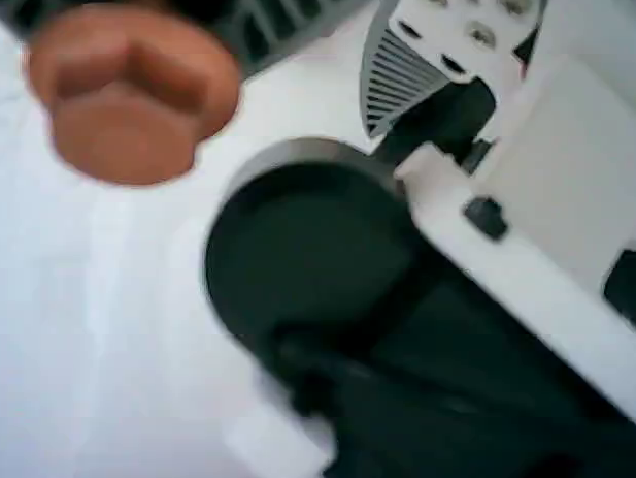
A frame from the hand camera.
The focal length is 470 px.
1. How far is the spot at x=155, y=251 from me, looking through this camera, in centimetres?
27.4 centimetres
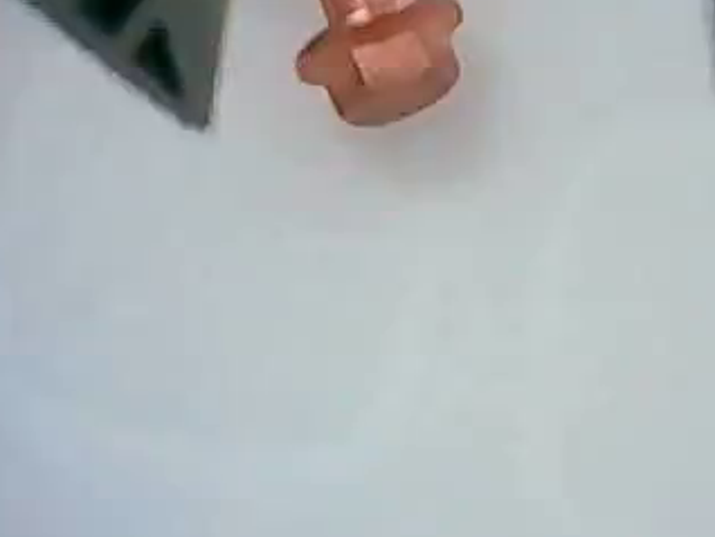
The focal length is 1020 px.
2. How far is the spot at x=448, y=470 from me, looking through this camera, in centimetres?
26.5 centimetres
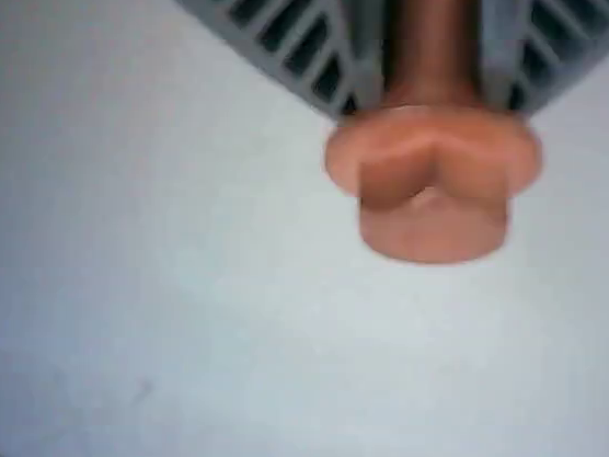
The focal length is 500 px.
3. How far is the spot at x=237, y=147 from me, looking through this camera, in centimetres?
13.8 centimetres
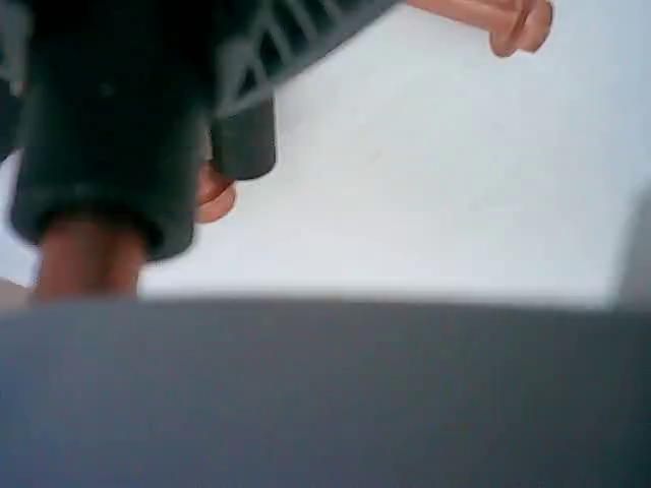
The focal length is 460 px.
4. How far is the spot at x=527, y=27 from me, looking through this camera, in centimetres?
10.6 centimetres
